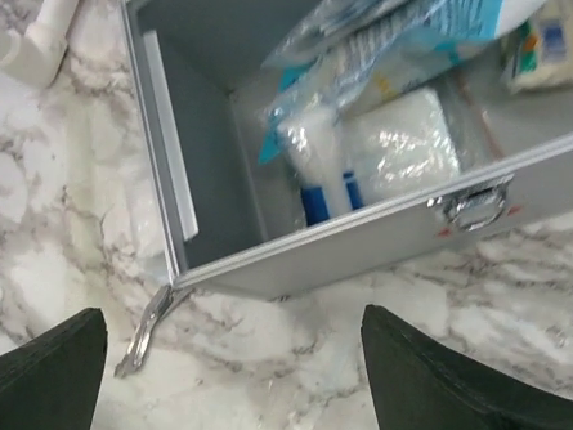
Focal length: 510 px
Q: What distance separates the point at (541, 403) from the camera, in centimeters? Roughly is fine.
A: 8 cm
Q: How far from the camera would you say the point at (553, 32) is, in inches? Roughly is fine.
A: 11 in
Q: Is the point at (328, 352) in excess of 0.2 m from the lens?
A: yes
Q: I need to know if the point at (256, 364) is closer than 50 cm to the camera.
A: yes
